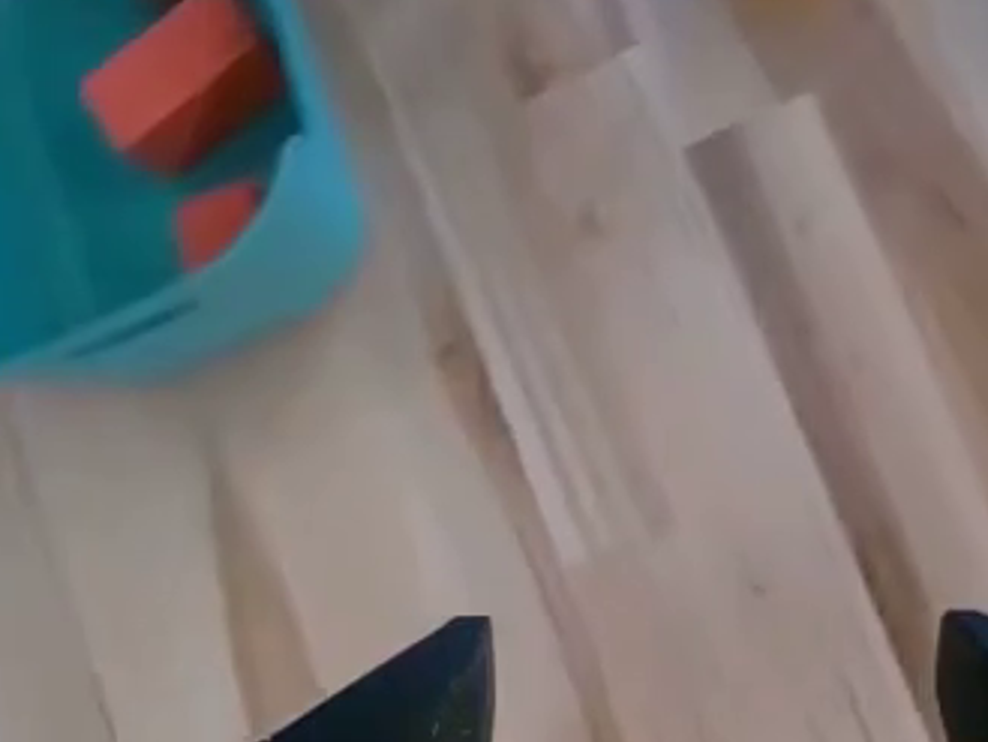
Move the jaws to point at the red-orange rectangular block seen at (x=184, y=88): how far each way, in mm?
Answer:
155 millimeters to the left, then 65 millimeters up
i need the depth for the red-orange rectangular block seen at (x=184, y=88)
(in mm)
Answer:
311 millimeters
